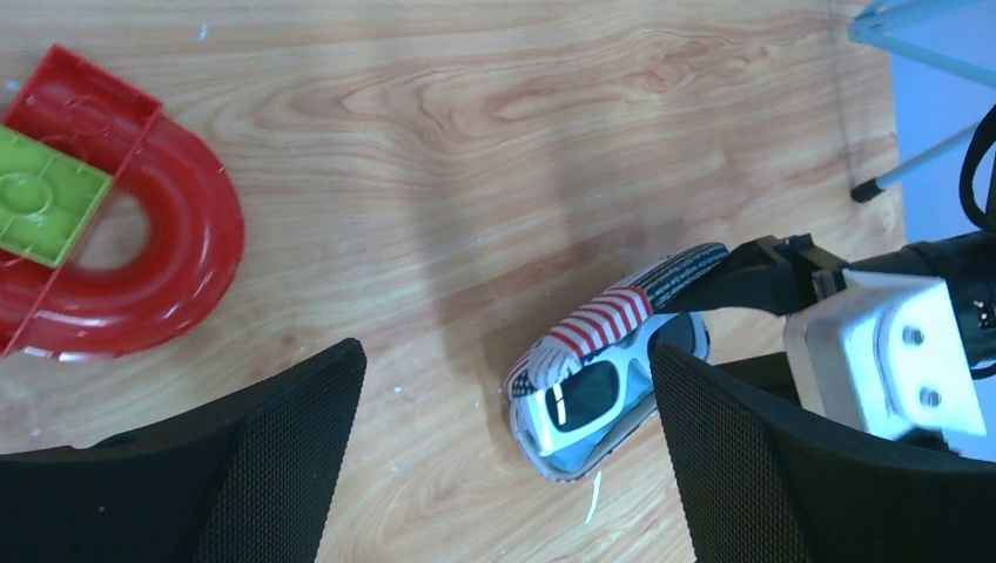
The axial distance from the jaws to the small white scrap at pixel 596,489 is 3.0cm.
The small white scrap at pixel 596,489 lies to the gripper's right.
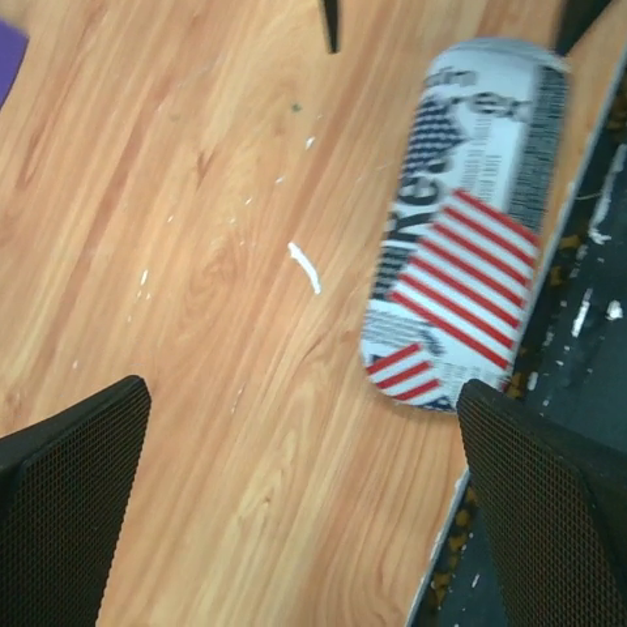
The axial distance from the jaws to the small white scrap at pixel 302,260 is 13.2cm.
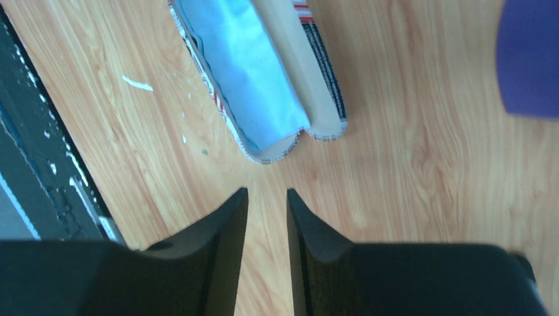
The axial distance from the jaws to the small white scrap at pixel 142,85 is 15.7cm.
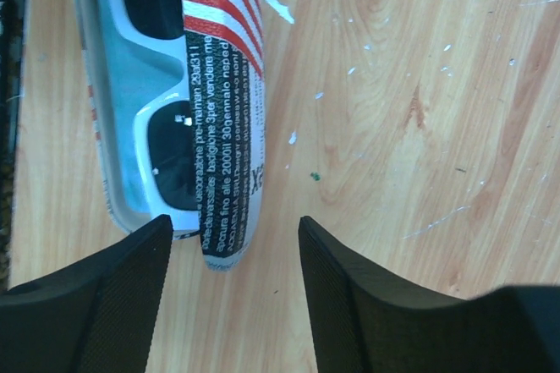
The axial distance from the jaws to the small white scrap at pixel 282,10 is 9.9cm.
